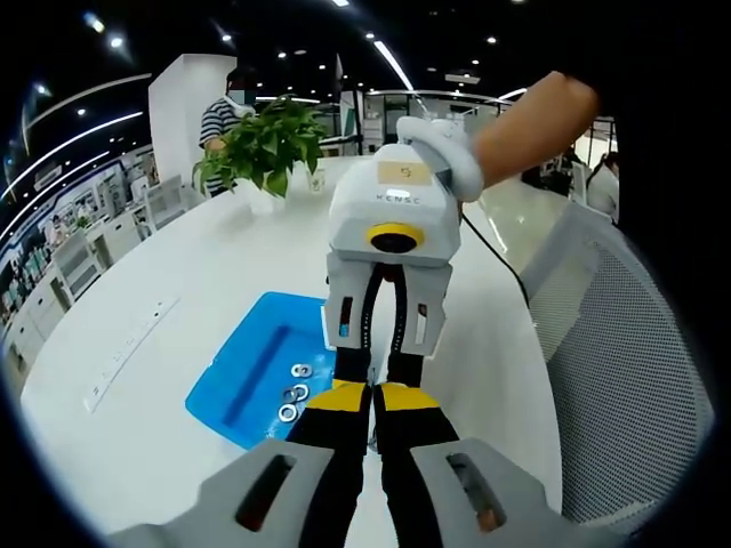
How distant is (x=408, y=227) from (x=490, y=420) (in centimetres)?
19.7

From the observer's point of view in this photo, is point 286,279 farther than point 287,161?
No

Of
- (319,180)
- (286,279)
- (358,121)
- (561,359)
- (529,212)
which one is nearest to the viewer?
(561,359)

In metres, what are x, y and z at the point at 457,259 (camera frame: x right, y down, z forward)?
(0.154, -0.027, 0.407)

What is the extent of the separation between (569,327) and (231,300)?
51.9 centimetres

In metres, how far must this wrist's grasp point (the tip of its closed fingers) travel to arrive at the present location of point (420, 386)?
0.12

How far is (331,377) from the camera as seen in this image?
0.23m

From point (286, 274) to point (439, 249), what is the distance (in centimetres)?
32.0

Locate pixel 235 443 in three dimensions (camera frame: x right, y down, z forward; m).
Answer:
(-0.097, 0.122, 0.122)

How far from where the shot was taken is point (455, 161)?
10.6 centimetres

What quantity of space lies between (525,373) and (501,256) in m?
0.26

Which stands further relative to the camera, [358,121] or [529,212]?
[529,212]

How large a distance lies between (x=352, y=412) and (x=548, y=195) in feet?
17.61

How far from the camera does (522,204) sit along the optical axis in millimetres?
3092

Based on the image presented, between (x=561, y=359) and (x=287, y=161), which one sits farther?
(x=287, y=161)

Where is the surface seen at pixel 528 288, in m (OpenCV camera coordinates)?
(0.261, 0.022, 0.338)

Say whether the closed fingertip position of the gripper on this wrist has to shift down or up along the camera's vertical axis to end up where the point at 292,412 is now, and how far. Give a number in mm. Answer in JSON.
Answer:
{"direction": "down", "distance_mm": 71}

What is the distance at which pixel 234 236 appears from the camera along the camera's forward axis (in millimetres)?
540

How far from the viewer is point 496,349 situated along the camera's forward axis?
243 millimetres

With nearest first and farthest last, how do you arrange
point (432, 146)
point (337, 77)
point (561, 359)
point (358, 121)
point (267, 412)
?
point (432, 146) < point (267, 412) < point (561, 359) < point (337, 77) < point (358, 121)

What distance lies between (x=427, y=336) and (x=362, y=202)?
0.10m

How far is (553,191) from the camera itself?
375.3 centimetres

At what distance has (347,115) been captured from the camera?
1641 millimetres

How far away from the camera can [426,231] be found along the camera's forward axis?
0.357 ft

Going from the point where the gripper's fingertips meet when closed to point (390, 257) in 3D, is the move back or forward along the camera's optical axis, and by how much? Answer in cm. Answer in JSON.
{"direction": "forward", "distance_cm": 3.2}

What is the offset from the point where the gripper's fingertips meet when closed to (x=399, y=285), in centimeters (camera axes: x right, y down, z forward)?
(1.6, -5.1, 5.0)

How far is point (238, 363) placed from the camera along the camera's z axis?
0.693 feet
